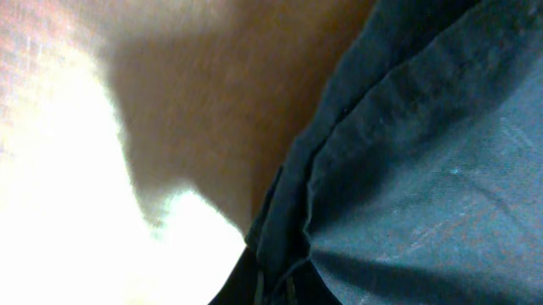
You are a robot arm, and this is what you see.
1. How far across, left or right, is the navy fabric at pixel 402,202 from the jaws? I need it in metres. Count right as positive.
0.046
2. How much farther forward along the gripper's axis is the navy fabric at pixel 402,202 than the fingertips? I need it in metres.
0.008
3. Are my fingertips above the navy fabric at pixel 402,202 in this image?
no
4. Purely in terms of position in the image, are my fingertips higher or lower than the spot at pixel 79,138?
lower
